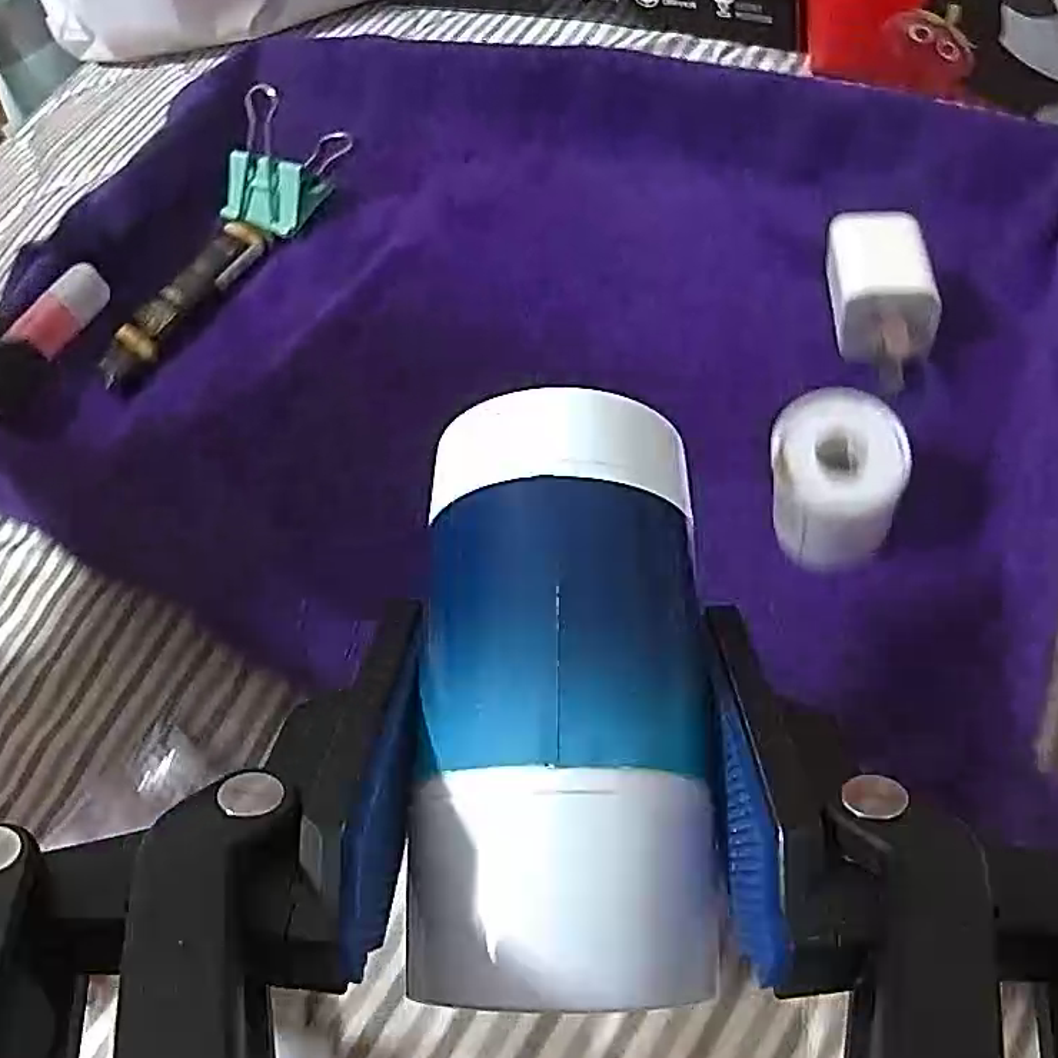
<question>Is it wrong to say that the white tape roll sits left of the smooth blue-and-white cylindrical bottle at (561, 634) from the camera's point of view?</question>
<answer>yes</answer>
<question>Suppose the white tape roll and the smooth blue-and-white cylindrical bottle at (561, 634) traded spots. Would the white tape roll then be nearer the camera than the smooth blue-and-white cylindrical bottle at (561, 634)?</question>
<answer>yes</answer>
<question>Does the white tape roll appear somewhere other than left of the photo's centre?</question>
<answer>yes</answer>
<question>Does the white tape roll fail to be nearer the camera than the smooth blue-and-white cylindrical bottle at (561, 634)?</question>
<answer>yes</answer>
